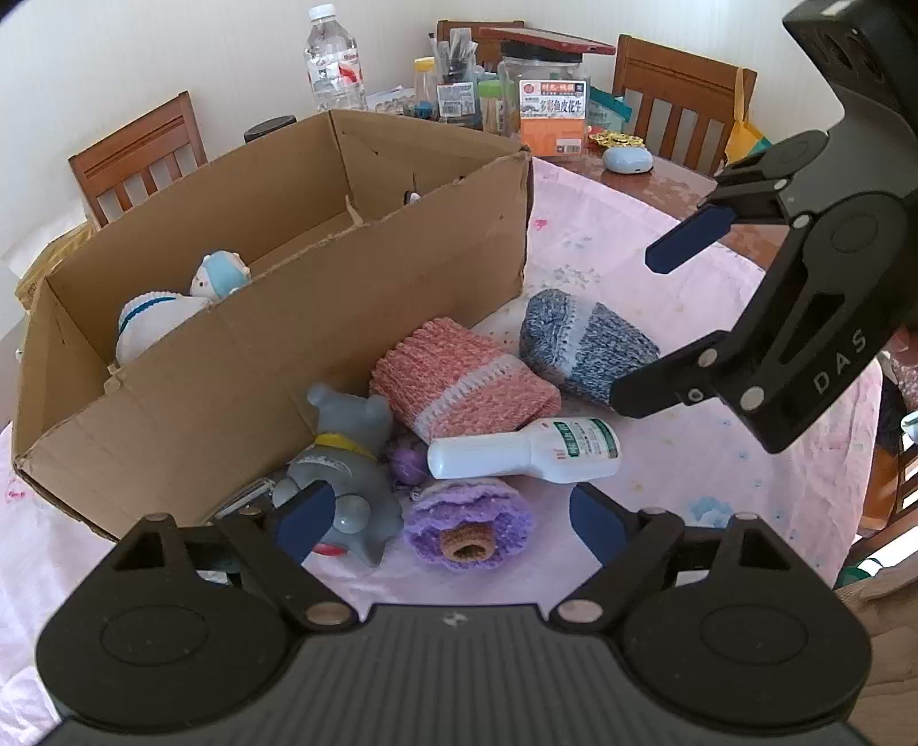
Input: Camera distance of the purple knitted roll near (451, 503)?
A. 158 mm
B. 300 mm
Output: A.
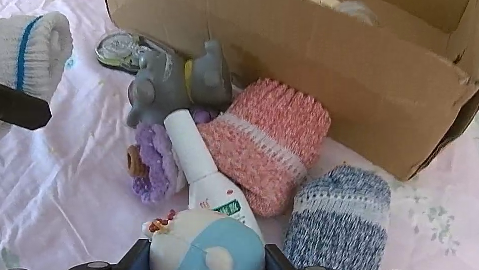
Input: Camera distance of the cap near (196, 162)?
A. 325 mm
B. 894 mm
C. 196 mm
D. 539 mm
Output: C.
